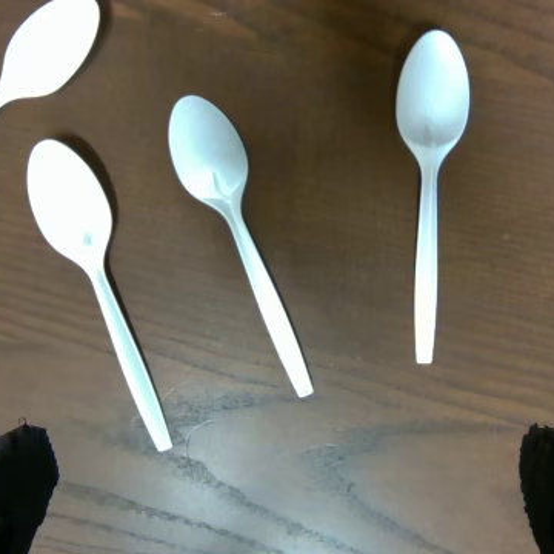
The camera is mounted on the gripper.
1. Compute the distance between the fingertips and the white handle at column 125, row 345. I need it in centimeters.
18.5
2. how far to the white utensil at column 53, row 39 from the fingertips
I need it in centimeters.
25.1
3. How far must the end effector move forward until its tips are level with the white plastic spoon at column 433, row 90 (centimeters)?
19.9
4. In order to align with the white plastic spoon at column 433, row 90, should the arm translate left or right?
right
